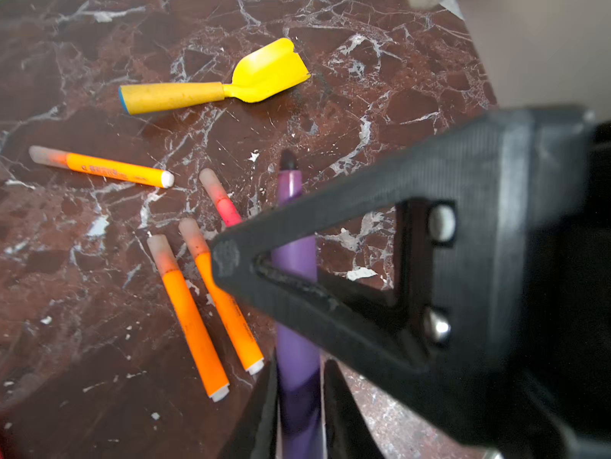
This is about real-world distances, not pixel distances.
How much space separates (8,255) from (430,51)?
529 mm

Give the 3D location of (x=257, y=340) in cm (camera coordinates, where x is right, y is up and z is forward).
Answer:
(-3.9, -8.4, 21.0)

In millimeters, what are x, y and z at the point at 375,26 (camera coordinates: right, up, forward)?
(104, 280, 381)

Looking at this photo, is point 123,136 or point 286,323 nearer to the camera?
point 286,323

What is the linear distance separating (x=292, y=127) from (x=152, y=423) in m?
0.280

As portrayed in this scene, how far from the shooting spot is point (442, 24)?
398mm

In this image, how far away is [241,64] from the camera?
12.11 inches

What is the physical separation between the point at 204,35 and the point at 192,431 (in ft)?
1.354

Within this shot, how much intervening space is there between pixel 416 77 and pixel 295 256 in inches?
14.43

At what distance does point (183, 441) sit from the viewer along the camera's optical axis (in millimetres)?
181

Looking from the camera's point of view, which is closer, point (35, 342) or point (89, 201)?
point (35, 342)

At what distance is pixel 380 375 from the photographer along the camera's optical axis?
64mm

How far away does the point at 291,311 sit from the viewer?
0.236ft

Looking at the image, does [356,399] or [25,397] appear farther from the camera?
[25,397]

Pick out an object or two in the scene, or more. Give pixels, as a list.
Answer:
- purple pen (289, 186)

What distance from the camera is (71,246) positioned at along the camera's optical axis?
22.4 centimetres

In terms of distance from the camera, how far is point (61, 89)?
286 millimetres

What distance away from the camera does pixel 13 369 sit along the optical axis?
0.614 ft
